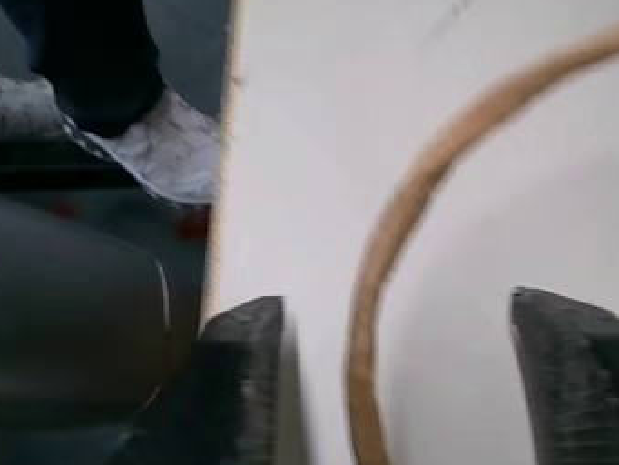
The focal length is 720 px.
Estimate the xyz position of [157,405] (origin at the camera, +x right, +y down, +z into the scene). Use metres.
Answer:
(-0.015, 0.017, 0.072)

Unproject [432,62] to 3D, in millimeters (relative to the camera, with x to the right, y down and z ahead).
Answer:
(24, -33, 140)

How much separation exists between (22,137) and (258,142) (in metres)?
0.985

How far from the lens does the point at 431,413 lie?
3.92 inches

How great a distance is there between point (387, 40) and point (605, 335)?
0.085 metres

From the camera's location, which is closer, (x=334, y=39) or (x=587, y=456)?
(x=587, y=456)

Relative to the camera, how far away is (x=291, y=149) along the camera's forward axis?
0.129 m

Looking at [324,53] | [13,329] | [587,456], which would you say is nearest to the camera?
[587,456]

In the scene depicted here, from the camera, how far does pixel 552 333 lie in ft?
0.269

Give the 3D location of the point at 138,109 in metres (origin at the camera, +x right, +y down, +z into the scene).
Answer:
(-0.195, -0.141, 0.831)

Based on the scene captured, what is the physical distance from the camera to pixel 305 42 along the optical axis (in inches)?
5.68

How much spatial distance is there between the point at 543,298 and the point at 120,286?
0.865 ft

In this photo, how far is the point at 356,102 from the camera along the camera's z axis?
0.135 metres

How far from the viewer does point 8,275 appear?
27.8cm

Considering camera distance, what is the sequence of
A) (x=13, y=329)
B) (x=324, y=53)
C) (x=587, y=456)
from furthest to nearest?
(x=13, y=329)
(x=324, y=53)
(x=587, y=456)

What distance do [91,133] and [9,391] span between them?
24.13 inches

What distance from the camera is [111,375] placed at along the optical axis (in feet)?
1.051

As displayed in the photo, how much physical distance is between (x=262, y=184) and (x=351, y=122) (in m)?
0.021

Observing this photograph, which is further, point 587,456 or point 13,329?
point 13,329

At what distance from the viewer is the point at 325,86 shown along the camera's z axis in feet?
0.453

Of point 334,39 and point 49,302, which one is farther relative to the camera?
point 49,302

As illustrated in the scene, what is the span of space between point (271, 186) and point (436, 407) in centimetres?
4.8

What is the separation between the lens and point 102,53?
74.8 cm
